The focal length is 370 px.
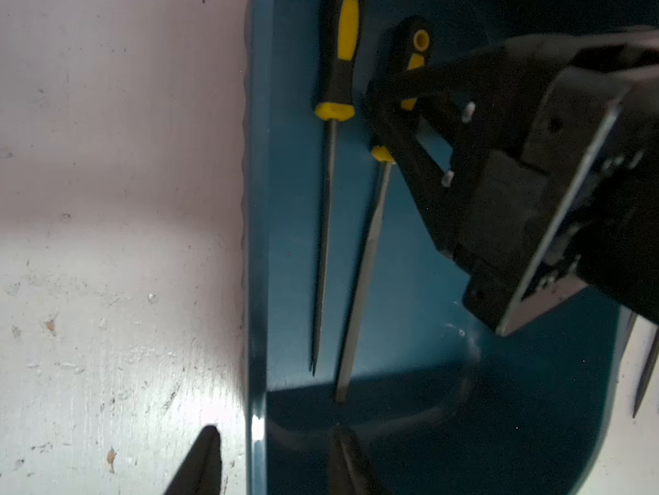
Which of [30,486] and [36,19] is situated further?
[30,486]

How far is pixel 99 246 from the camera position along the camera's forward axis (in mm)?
137

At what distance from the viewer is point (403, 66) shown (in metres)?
0.170

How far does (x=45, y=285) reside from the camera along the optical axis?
13.0 centimetres

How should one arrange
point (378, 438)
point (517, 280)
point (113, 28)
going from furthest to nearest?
point (378, 438) → point (113, 28) → point (517, 280)

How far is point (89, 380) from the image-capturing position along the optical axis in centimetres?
14.2

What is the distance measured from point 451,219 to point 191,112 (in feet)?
0.349

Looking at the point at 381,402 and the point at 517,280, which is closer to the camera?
the point at 517,280

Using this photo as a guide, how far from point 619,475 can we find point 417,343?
0.790ft

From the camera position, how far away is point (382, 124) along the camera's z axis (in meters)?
0.158

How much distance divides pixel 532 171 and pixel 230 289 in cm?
12.0

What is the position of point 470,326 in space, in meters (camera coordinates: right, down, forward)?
(0.077, 0.041, 0.223)

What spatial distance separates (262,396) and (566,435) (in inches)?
5.90

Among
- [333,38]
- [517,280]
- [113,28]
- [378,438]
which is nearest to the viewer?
[517,280]

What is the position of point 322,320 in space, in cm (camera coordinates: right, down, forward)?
(-0.5, 3.3, 18.4)

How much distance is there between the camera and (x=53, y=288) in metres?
0.131

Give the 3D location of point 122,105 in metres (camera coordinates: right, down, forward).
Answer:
(-0.081, -0.052, 0.133)

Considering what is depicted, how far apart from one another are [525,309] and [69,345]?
0.534 feet

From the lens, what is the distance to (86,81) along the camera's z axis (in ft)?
0.413

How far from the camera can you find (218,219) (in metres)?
0.157

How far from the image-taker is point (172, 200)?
0.147 meters

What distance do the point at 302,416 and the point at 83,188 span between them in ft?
0.460
